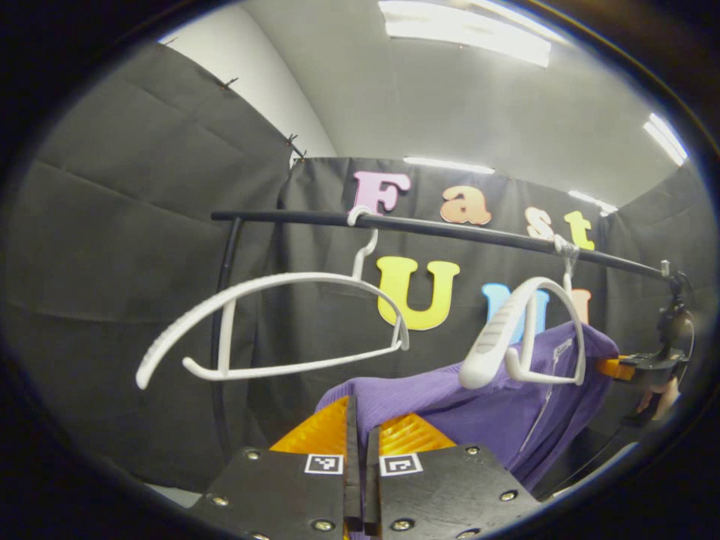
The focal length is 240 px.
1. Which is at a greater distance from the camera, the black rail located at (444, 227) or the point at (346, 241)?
It would be the point at (346, 241).
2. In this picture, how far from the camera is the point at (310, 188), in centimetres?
Approximately 111.4 centimetres.
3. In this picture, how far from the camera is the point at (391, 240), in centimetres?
Roughly 102.2 centimetres.
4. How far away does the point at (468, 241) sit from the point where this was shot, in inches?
Roughly 37.8 inches.
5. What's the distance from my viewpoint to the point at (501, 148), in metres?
About 2.086 metres.
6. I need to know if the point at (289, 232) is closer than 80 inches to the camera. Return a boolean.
True
